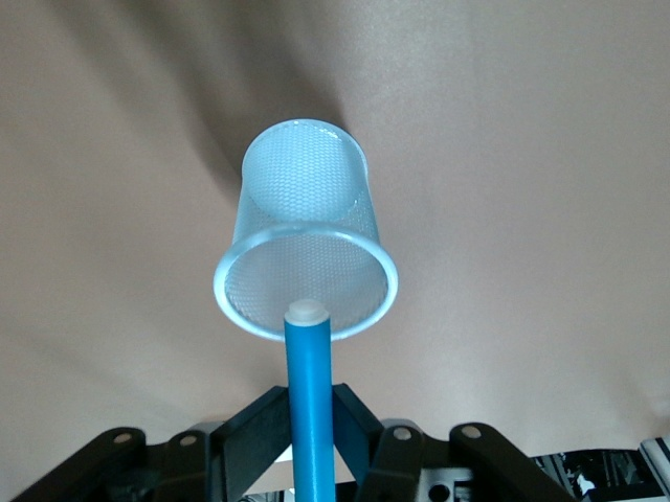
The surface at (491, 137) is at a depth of 24.6 centimeters.
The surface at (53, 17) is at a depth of 19.0 centimeters.
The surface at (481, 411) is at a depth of 52.5 centimeters.
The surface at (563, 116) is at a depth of 23.8 centimeters.
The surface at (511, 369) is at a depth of 45.0 centimeters.
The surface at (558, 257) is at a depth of 32.5 centimeters.
